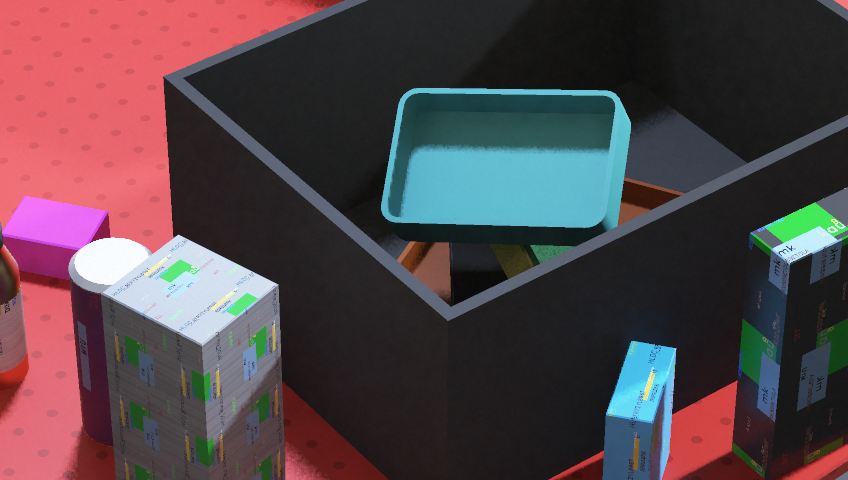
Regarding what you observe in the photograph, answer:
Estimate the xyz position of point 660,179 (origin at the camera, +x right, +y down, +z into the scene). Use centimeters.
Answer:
(16.5, -4.2, 218.6)

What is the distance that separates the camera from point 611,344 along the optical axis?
1920 mm

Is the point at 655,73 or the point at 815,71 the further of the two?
the point at 655,73

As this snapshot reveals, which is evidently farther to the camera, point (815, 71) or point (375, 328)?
point (815, 71)

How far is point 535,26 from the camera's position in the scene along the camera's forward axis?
218.0 cm

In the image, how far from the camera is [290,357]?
2002 mm

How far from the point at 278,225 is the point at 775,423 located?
329mm

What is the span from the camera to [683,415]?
2000 millimetres

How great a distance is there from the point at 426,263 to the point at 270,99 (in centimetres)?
15.6

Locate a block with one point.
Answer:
(51, 234)

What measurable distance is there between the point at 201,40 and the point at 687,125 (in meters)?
0.369

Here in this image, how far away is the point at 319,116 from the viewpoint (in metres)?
2.092

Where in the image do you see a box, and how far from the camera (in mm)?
[640, 414], 1867 mm

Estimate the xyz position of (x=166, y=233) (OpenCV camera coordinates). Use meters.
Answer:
(-0.176, -0.004, 2.144)

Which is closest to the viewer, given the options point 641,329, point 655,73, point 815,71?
point 641,329

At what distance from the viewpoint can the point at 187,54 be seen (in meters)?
2.307

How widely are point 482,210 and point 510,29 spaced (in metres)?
0.219

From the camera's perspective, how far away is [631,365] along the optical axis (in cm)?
190.2

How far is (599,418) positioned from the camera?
6.408 feet
